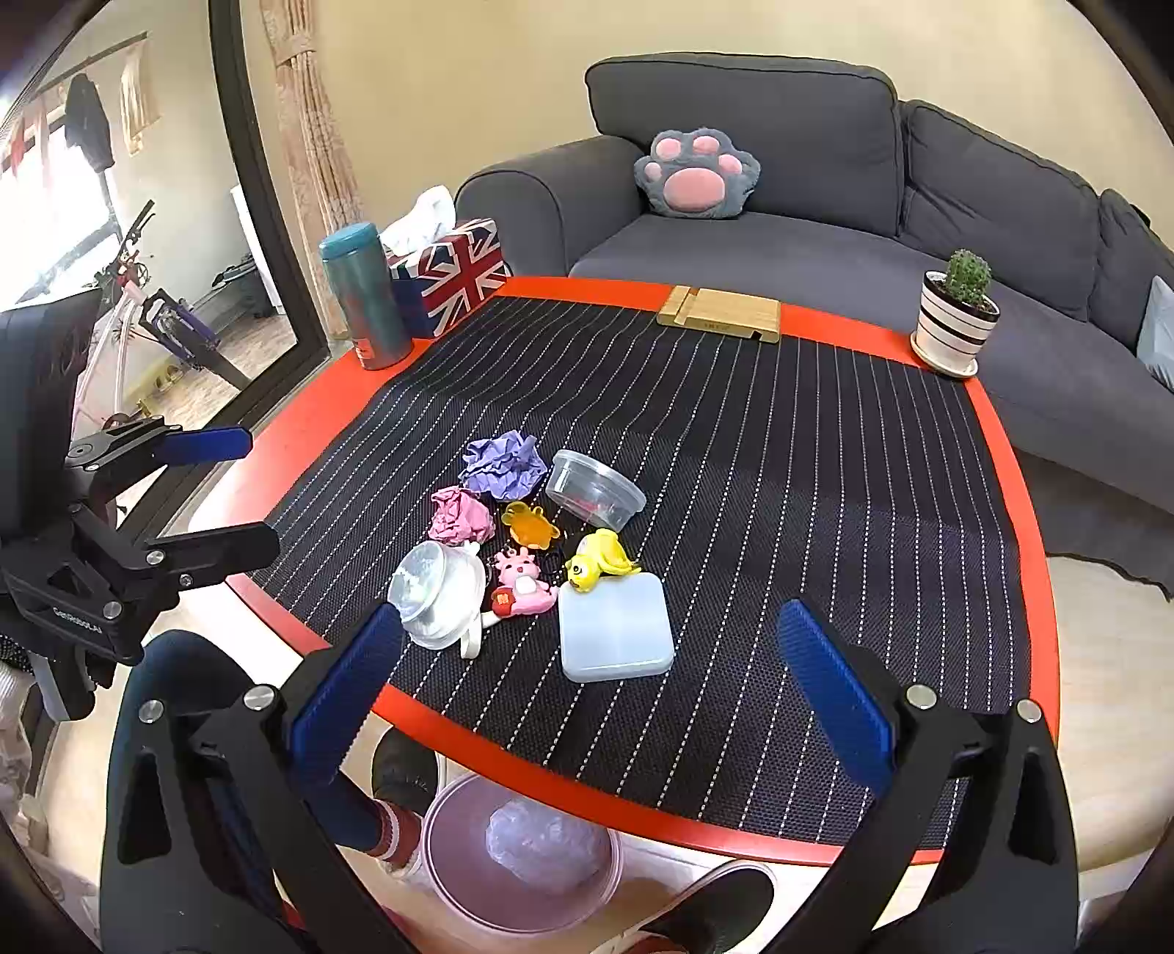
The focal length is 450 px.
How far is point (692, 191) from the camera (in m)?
0.820
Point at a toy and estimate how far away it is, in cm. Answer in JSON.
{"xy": [601, 551], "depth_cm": 23.6}
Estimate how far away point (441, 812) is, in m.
0.368
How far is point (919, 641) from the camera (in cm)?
19.6
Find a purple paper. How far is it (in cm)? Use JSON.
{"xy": [503, 468], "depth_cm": 28.8}
